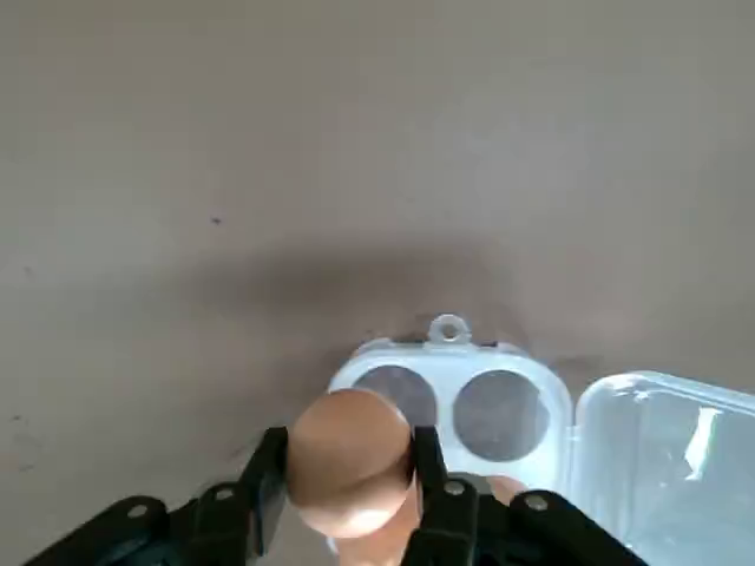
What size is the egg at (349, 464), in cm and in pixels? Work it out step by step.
Physical size: about 4.2 cm
Opposite edges: (349, 389), (349, 537)
Apparent size = 537 - 389 = 148 px
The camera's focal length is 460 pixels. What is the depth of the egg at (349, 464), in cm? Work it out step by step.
Depth = focal length * physical size / apparent size = 460 * 4.2 / 148 = 13.1 cm
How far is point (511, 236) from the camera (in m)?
0.21
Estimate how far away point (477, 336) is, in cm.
21.6
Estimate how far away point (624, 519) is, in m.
0.20
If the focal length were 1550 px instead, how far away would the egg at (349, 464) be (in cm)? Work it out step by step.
Depth = focal length * physical size / apparent size = 1550 * 4.2 / 148 = 44.0 cm
